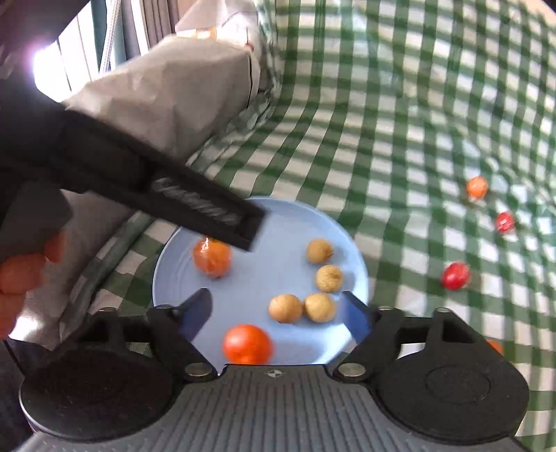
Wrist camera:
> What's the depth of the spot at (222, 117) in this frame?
The camera is 16 in from the spot at (222, 117).
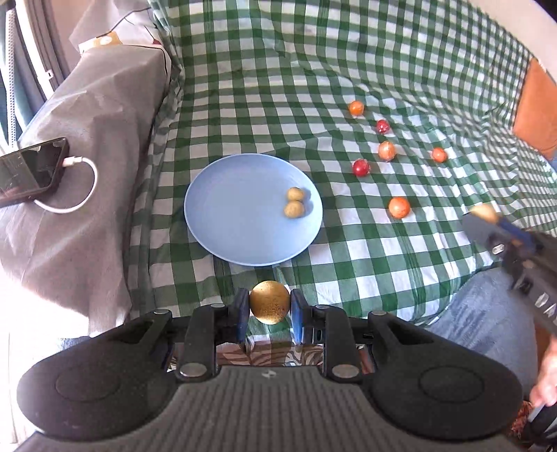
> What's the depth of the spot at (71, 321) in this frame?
The camera is 7 in from the spot at (71, 321).
